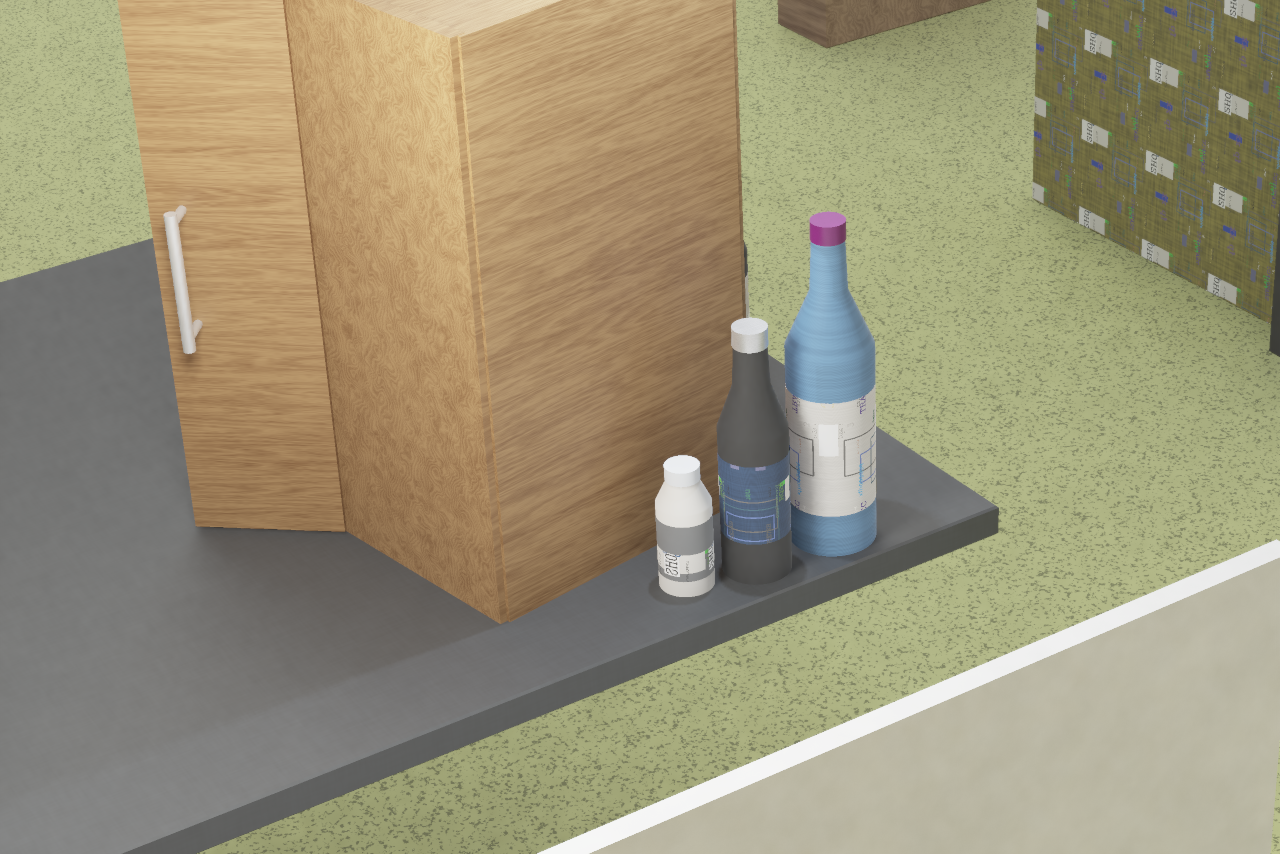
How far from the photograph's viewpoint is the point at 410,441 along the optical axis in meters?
2.321

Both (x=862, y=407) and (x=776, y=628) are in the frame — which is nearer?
(x=862, y=407)

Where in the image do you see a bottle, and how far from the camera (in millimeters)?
(831, 405), 2313 millimeters

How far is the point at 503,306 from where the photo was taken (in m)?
2.190

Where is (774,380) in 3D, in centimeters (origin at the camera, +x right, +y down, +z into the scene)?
(12.9, -4.5, 266.4)

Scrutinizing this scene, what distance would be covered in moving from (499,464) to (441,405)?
0.069 meters

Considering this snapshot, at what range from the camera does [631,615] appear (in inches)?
91.41

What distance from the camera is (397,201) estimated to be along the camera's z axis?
219.9 centimetres

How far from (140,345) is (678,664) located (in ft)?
3.049

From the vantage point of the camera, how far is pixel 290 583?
2.390 metres

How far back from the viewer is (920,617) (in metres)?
3.504

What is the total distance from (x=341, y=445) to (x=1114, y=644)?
2.359ft

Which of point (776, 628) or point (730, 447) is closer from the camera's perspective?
point (730, 447)

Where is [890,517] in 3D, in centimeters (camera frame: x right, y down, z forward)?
(21.9, 7.9, 243.7)

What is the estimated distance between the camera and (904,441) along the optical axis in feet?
12.759

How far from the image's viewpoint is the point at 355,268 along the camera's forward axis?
228.5 centimetres

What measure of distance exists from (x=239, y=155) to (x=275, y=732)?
473 millimetres

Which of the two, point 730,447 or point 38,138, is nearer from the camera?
point 730,447
